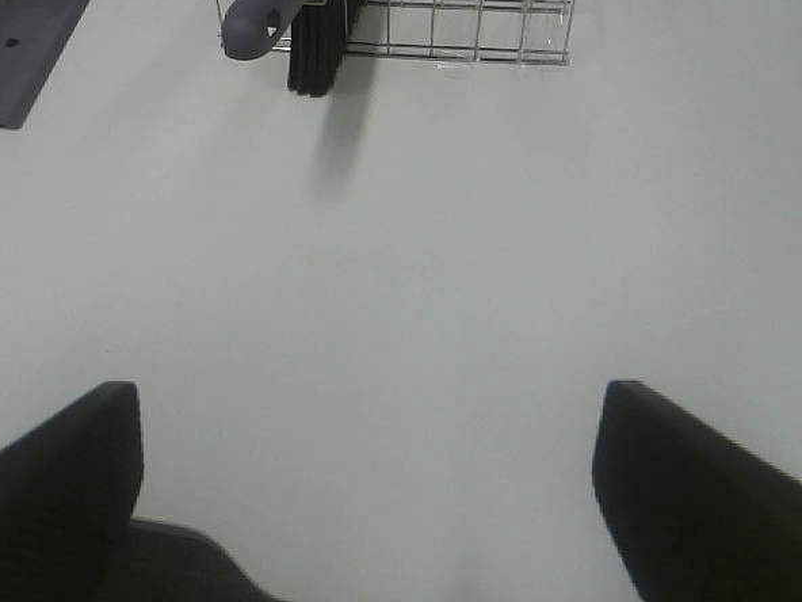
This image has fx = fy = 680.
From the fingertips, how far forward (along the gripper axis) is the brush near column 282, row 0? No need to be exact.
332 mm or so.

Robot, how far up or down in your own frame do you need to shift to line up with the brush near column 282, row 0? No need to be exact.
Nudge it 68 mm up.

